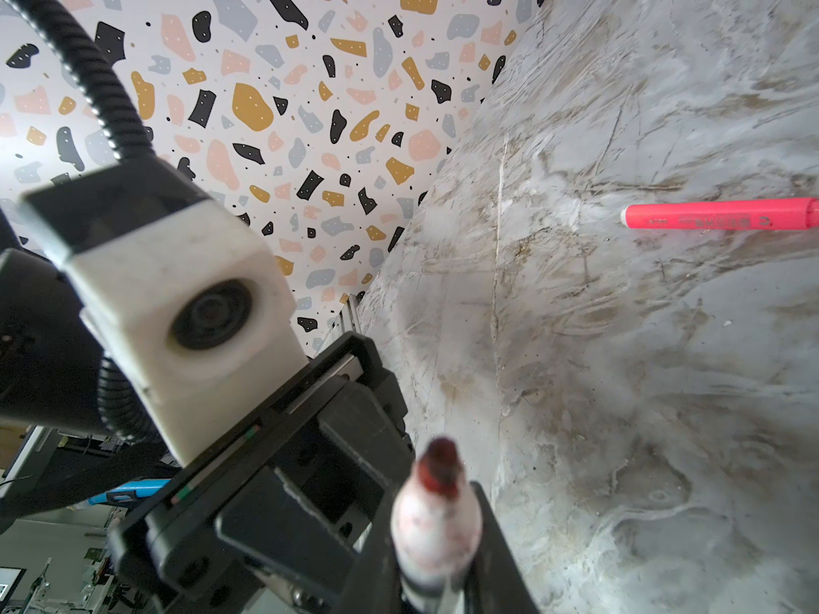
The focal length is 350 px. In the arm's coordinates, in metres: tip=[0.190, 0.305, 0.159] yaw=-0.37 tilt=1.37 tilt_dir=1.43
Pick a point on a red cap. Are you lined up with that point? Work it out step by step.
Red cap: at (439, 482)
Spot straight below the gripper: (662, 574)
Offset right in the picture ≈ 0.029 m (measured in the arm's xy plane; from this camera angle, the point appears left of the landing spot)
Offset up in the picture ≈ -0.009 m (measured in the arm's xy plane; from this camera angle, the point appears above the landing spot)
Picture right, in the arm's axes = (cos(yaw), sin(yaw)) = (cos(-0.37), sin(-0.37)) = (0.932, -0.362)
Picture up, in the arm's axes = (-sin(yaw), cos(yaw)) = (0.362, 0.932)
Move = offset right * picture right + offset up * picture up = 0.029 * (0.932, -0.362) + (-0.009) * (0.362, 0.932) = (0.024, -0.019) m
Target = tip + move = (0.190, 0.305) + (0.024, -0.019) = (0.214, 0.286) m
Distance to move = sqrt(0.024^2 + (-0.019)^2) = 0.031 m
Lined up (within 0.02 m)? 0.031 >= 0.02, so no
